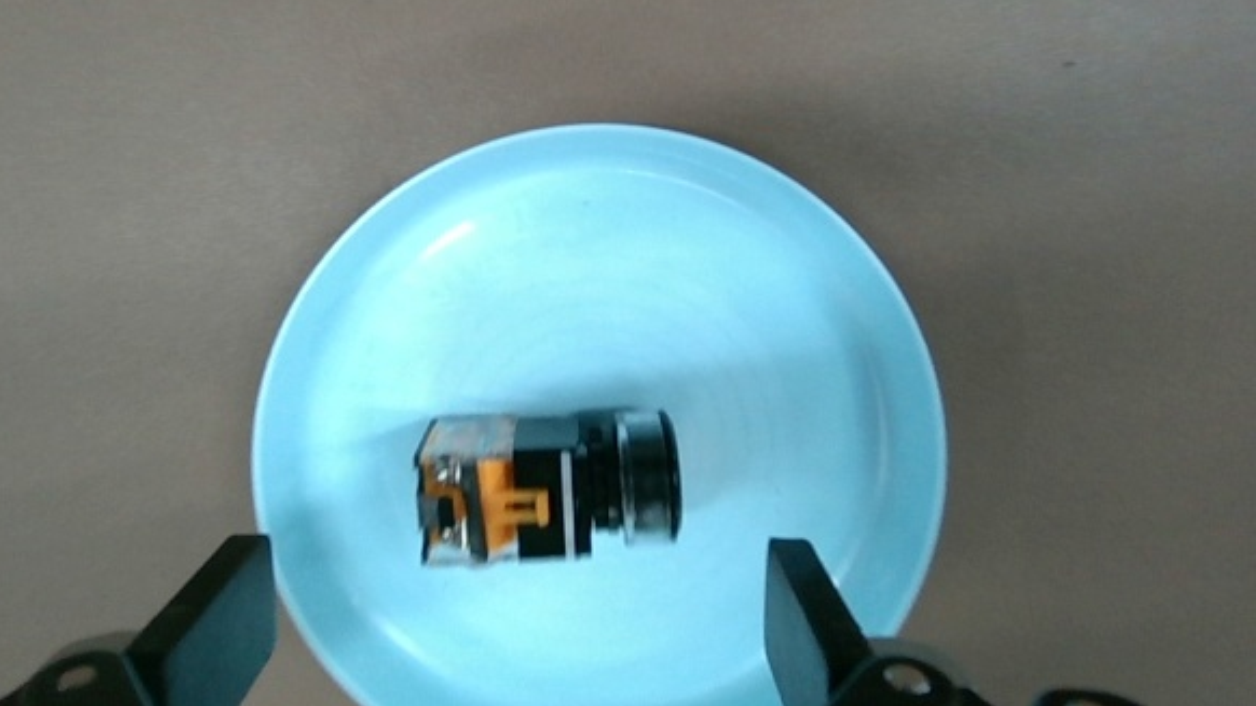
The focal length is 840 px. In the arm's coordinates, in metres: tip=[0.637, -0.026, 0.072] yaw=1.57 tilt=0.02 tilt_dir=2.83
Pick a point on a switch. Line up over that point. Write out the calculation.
Switch: pixel (544, 486)
Going straight down, the gripper lands at: (529, 508)
Error right in the image ≈ 0.004 m
Error up in the image ≈ 0.005 m
Image right, in the arm's axes = (cos(yaw), sin(yaw)) = (cos(1.57), sin(1.57)) = (0.001, 1.000)
Image up, in the arm's axes = (-sin(yaw), cos(yaw)) = (-1.000, 0.001)
Move = error right × image right + error up × image up = 0.004 × (0.001, 1.000) + 0.005 × (-1.000, 0.001) = (-0.005, 0.004) m
New position = tip + move = (0.637, -0.026) + (-0.005, 0.004) = (0.632, -0.022) m
Length of the move = √((-0.005)² + 0.004²) = 0.006 m
Already lined up (within 0.02 m)? 0.006 < 0.02, so yes
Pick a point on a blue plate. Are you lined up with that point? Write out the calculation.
Blue plate: pixel (780, 283)
Going straight down, the gripper lands at: (529, 508)
Error right in the image ≈ 0.069 m
Error up in the image ≈ 0.052 m
Image right, in the arm's axes = (cos(yaw), sin(yaw)) = (cos(1.57), sin(1.57)) = (0.001, 1.000)
Image up, in the arm's axes = (-sin(yaw), cos(yaw)) = (-1.000, 0.001)
Move = error right × image right + error up × image up = 0.069 × (0.001, 1.000) + 0.052 × (-1.000, 0.001) = (-0.052, 0.069) m
New position = tip + move = (0.637, -0.026) + (-0.052, 0.069) = (0.585, 0.043) m
Length of the move = √((-0.052)² + 0.069²) = 0.086 m
Lined up (within 0.02 m)? 0.086 ≥ 0.02, so no
